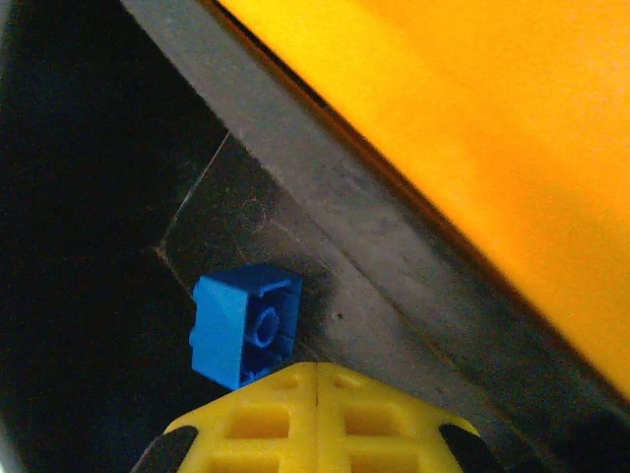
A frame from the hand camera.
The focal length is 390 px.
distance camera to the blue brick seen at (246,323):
11.7 centimetres
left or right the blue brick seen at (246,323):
left
